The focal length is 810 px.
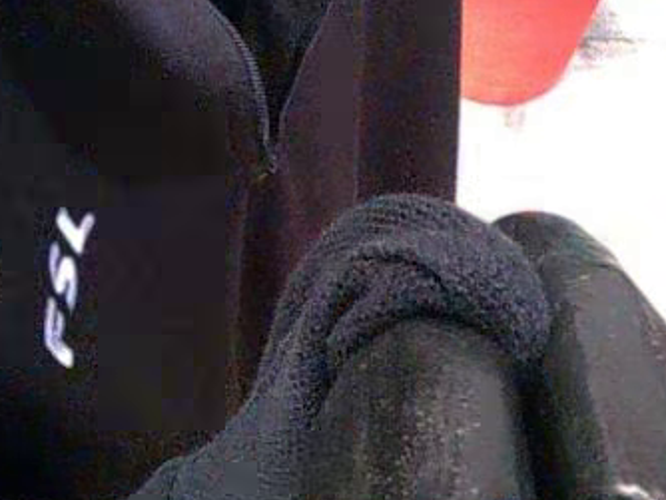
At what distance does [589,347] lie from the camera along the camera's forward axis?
6.8 cm

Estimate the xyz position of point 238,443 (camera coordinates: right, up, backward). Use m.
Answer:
(-0.011, -0.022, -0.091)

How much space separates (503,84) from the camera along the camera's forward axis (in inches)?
36.85

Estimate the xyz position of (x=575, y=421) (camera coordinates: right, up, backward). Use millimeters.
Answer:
(19, -13, -63)

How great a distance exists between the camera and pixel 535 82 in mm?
943

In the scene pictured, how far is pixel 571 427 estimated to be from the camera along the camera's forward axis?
6.2cm

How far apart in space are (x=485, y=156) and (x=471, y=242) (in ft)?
2.904

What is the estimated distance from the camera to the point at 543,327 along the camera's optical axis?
72 mm

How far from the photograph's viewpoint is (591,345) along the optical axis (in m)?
0.068

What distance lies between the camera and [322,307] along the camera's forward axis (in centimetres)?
7.6

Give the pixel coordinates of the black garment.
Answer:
[14, 152]

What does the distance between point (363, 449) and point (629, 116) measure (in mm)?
993

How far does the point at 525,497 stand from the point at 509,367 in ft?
0.041

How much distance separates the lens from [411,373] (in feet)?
0.208

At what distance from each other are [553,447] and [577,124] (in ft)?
3.131
